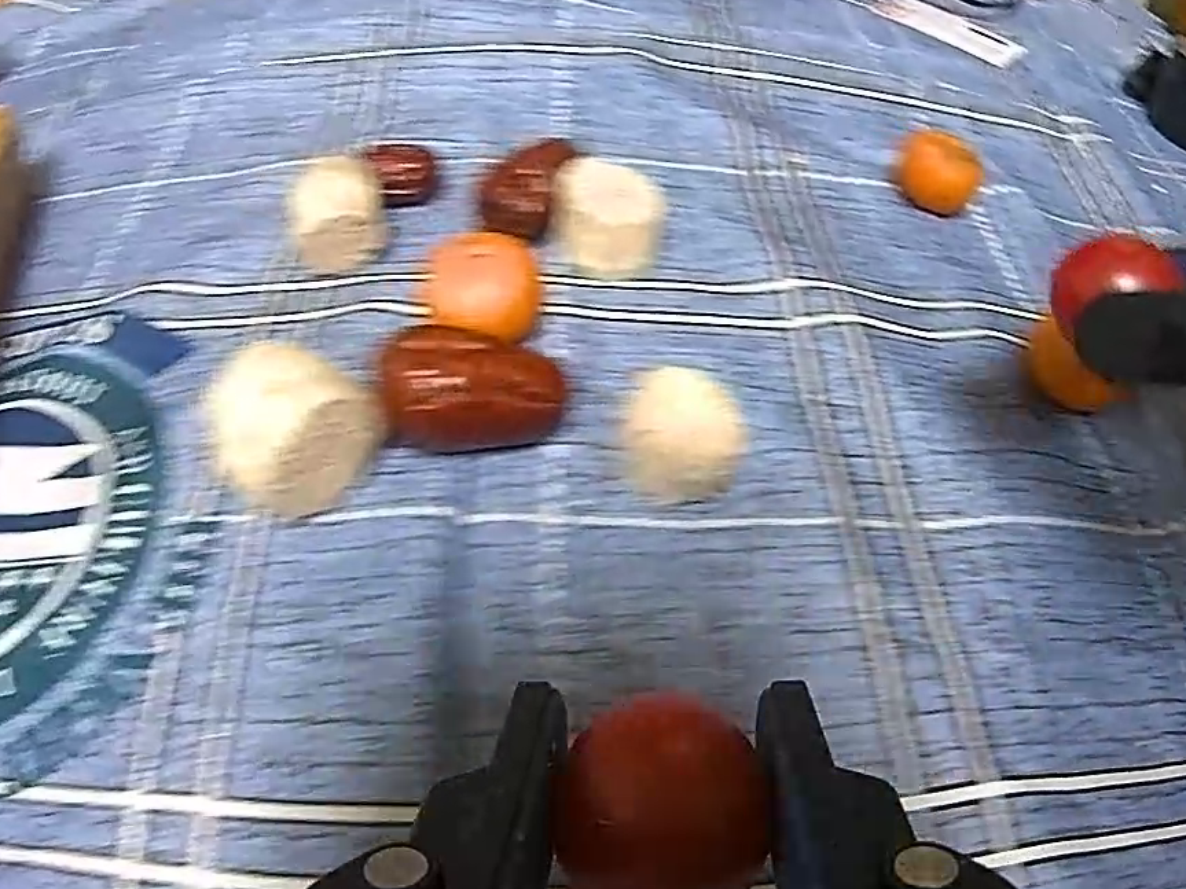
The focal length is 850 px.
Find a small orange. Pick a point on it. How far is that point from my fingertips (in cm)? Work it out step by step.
Where the fingertips would meet: at (658, 709), depth: about 13.1 cm
Small orange: at (481, 279), depth: about 20.5 cm
Ahead = object depth - fingertip depth = 20.5 - 13.1 = 7.4 cm
Right of the fingertips: about -4.4 cm
Down from the fingertips: about -8.7 cm
Total distance = sqrt(ahead^2 + right^2 + down^2) = sqrt(7.4^2 + (-4.4)^2 + (-8.7)^2) = 12.2 cm
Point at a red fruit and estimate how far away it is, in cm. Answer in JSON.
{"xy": [657, 793], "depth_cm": 9.7}
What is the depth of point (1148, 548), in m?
0.201
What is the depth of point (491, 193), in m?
0.233
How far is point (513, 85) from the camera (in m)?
0.308
